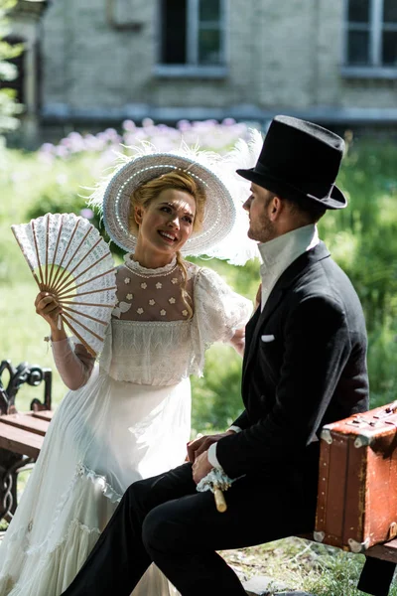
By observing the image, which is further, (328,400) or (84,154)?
(84,154)

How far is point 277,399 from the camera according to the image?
15.9 feet

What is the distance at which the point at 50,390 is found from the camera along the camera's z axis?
28.2 feet

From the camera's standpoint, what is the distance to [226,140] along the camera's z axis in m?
19.9

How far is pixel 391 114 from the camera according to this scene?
3132 centimetres

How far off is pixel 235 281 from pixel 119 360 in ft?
27.2

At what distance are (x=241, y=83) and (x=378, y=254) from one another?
16.5 m

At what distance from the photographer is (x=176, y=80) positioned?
3140cm

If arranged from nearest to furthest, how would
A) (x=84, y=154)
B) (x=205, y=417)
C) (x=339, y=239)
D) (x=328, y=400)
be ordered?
(x=328, y=400)
(x=205, y=417)
(x=339, y=239)
(x=84, y=154)

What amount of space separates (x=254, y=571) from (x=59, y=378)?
16.6 feet

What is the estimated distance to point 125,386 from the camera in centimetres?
639

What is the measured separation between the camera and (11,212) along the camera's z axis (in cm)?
1927

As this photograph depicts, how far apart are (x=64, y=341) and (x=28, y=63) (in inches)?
991

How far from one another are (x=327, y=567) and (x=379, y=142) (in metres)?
22.1

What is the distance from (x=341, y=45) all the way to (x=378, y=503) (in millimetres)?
27122

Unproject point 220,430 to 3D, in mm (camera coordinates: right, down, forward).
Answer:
(136, 806, 10179)

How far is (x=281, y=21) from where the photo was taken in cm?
3121

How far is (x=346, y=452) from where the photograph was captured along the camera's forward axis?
188 inches

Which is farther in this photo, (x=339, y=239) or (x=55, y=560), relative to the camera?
(x=339, y=239)

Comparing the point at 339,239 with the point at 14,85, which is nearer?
the point at 339,239

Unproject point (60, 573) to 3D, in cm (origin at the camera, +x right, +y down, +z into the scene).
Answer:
(-49, 98, 598)

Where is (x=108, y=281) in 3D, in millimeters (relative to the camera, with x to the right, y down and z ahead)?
(-330, -60, 6156)

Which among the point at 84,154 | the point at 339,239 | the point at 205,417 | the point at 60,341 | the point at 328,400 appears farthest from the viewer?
the point at 84,154
